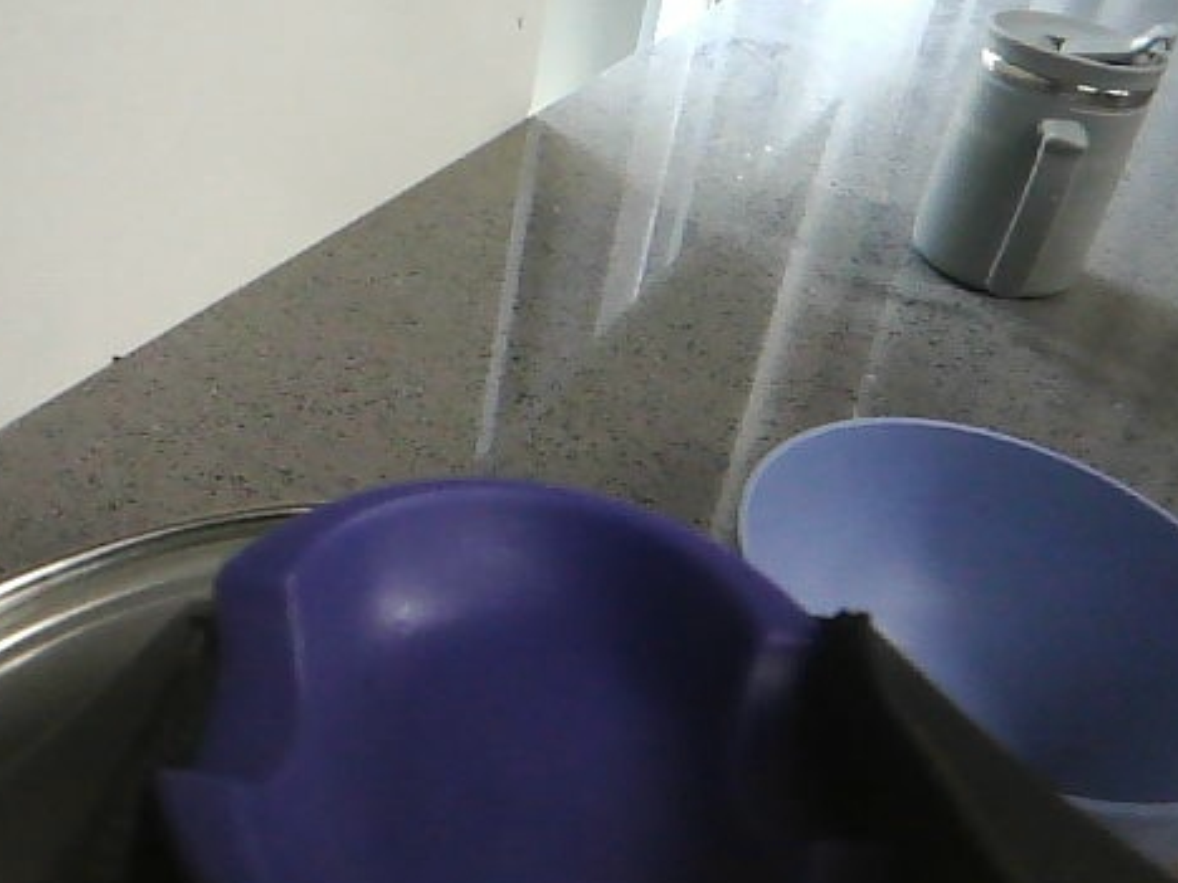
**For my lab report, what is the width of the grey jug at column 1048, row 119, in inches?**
About 3 in.

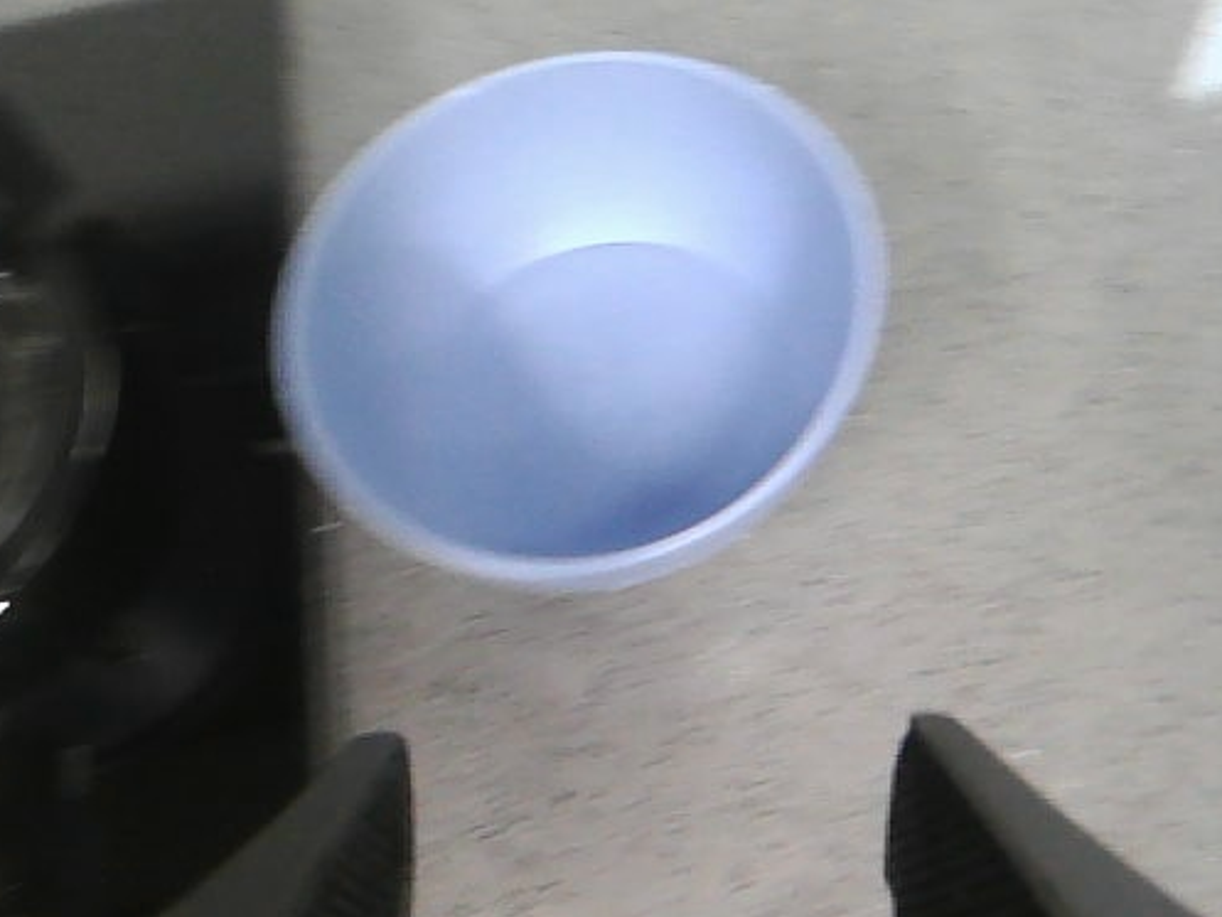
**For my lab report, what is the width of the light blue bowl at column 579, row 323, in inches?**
About 6 in.

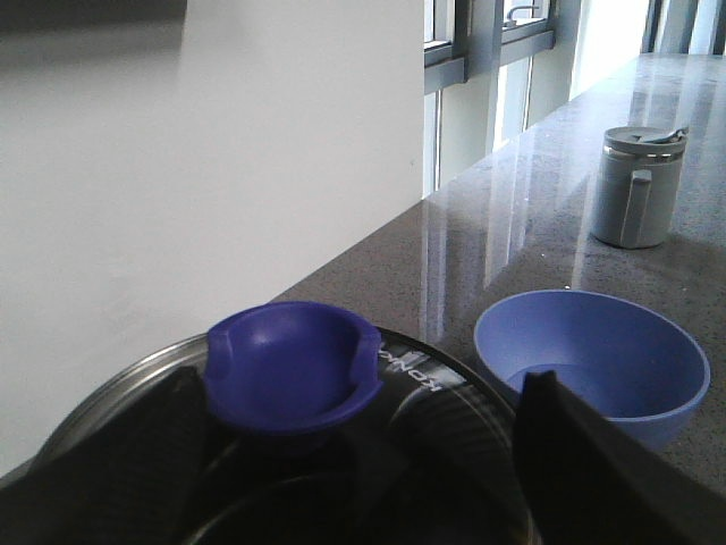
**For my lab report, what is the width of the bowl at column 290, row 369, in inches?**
About 2 in.

